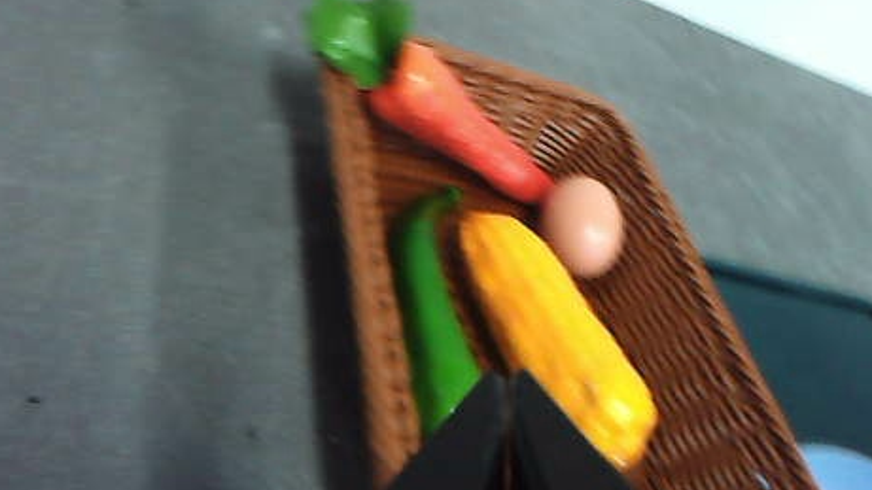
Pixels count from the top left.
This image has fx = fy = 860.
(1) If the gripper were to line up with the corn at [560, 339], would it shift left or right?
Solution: I'm going with right.
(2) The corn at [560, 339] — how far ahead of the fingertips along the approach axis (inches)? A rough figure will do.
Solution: Roughly 8 inches.
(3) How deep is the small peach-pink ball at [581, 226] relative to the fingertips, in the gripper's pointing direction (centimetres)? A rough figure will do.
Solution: 30 centimetres along the approach axis.
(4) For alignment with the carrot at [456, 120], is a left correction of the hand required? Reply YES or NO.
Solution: YES
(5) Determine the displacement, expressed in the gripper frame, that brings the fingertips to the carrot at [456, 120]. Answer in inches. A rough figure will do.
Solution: Move 1 inch left, 2 inches down and 12 inches forward.
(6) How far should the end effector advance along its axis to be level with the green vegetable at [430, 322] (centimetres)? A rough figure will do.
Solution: Looks like 20 centimetres.
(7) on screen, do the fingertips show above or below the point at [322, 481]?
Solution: The fingertips appear above the point at [322, 481] in the picture.
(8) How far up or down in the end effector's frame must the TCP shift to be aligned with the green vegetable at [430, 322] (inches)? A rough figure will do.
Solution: It's 4 inches down.
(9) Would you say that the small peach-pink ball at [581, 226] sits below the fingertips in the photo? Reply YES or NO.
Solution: NO.
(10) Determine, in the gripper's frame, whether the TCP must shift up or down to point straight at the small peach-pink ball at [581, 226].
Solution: Move the gripper down.
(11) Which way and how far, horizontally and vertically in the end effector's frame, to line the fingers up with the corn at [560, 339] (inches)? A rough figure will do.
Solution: Aligning the claw with the corn at [560, 339] in the gripper's frame takes 1 inch right and 4 inches down.
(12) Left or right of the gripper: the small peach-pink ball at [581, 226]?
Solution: I'd say right.
